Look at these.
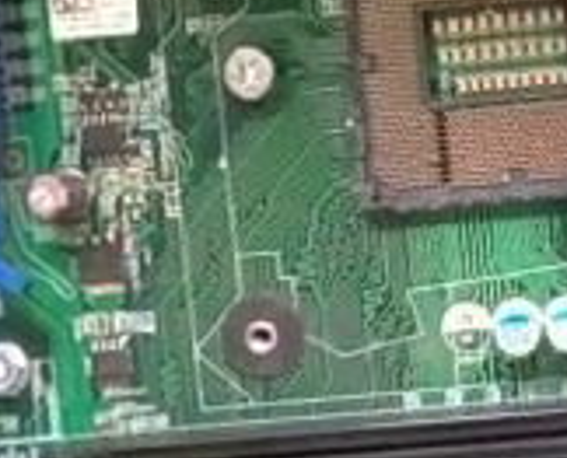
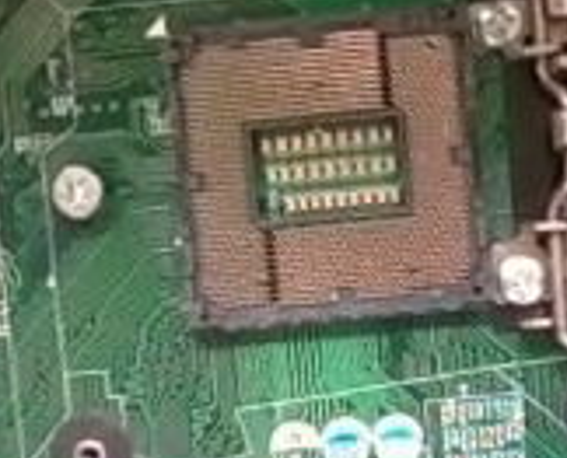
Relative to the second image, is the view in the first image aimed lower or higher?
lower
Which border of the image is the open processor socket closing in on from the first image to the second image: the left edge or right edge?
left edge
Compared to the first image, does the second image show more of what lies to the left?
no
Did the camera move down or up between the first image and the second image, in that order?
up
